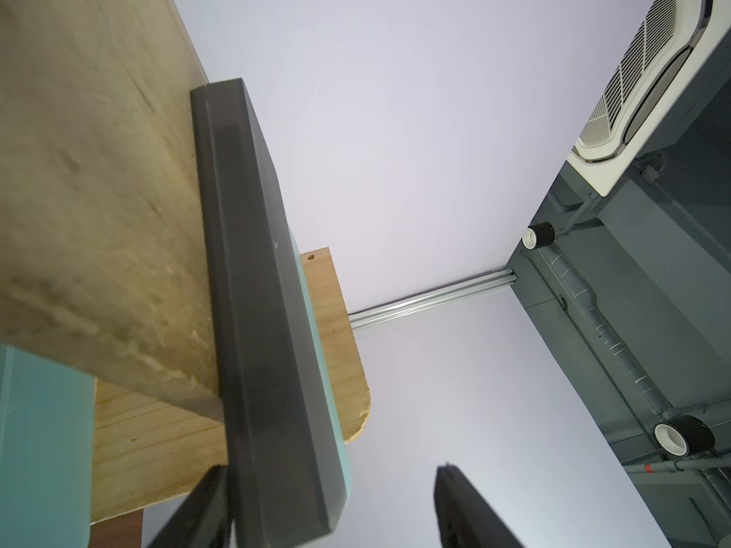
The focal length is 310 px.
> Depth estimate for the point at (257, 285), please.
11.2 cm
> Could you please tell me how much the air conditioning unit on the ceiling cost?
I can't tell what it cost from a photo.
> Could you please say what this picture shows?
A tilted, upward view shows a dark grey box-like object against wooden boards, with dark gripper fingers at the bottom edge, pale walls, and a grey ceiling with pipes, spotlights and a white vented unit.
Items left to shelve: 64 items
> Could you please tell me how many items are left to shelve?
There are 64 items left to shelve.
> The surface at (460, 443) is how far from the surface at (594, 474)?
24.9 cm
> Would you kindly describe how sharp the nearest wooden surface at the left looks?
Somewhat blurry and out of focus.
